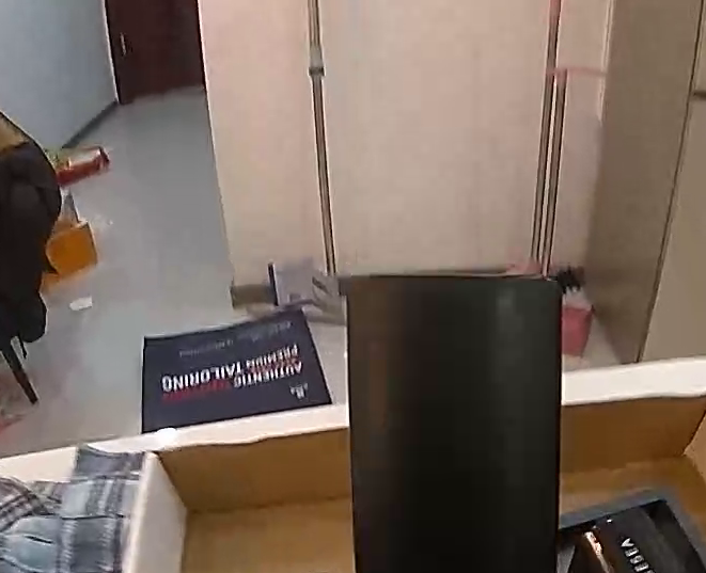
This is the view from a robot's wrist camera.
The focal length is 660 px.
[request] Is the open cardboard box at (240, 487) more distant from the camera than 0.1 metres? (Y/N)
[reply] Y.
[request] Could you estimate how much farther the surface at (601, 431) is from the camera than the tall black cylinder at (452, 464)? Tell me briefly.
[reply] It's 0.16 metres farther away.
[request] Need the farther of the surface at (287, 547) and the surface at (169, 181) from the camera. Tell me briefly.
[reply] The surface at (169, 181) sits farther back.
[request] The surface at (316, 24) — depth? Tell me briefly.
[reply] Estimated at 1.41 metres.
[request] Tell me if the surface at (404, 77) is nearer to the camera than 0.74 metres. (Y/N)
[reply] N.
[request] depth of the surface at (277, 174)
Tell me briefly.
[reply] The surface at (277, 174) sits about 1.62 metres away.
[request] Judging from the image, how far is the open cardboard box at (240, 487) from the tall black cylinder at (452, 464)? Tell me briefly.
[reply] They're about 0.18 metres apart.
